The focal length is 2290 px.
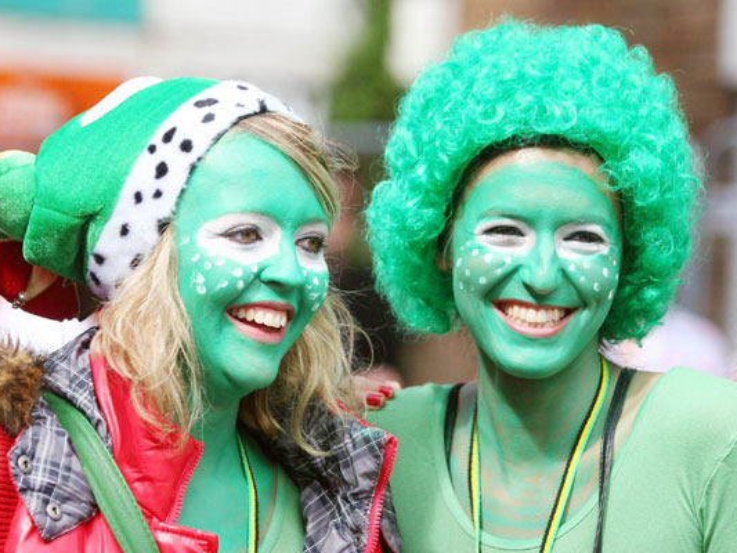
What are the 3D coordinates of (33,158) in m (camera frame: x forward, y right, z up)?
(4.67, -0.68, 0.24)

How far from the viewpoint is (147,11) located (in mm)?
24649

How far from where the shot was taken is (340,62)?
77.2ft

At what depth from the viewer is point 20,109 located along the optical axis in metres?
19.5

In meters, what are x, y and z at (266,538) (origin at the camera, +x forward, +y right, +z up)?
(4.80, -0.21, -0.55)

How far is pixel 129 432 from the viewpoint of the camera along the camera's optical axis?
440 cm

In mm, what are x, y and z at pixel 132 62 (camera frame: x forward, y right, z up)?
(23930, -2474, 2236)

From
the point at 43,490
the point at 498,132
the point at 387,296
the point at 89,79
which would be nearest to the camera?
the point at 43,490

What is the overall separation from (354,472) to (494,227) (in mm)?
619

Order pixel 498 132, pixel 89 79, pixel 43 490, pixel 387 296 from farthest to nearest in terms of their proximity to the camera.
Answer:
pixel 89 79
pixel 387 296
pixel 498 132
pixel 43 490

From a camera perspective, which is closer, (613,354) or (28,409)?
(28,409)

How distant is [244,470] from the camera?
16.4 ft

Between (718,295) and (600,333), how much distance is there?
6.59 meters

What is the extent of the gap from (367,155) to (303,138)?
29.6 ft

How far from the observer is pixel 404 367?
1447 cm

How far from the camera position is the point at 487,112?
5.10 meters

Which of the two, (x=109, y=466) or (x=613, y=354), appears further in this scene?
(x=613, y=354)

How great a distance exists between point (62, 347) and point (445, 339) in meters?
9.10

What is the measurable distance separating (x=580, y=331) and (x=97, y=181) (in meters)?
1.17

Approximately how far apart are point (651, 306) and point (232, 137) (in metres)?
1.29

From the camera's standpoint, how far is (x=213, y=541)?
14.5ft

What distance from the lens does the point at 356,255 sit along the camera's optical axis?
1600 centimetres

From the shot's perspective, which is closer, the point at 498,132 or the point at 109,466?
the point at 109,466
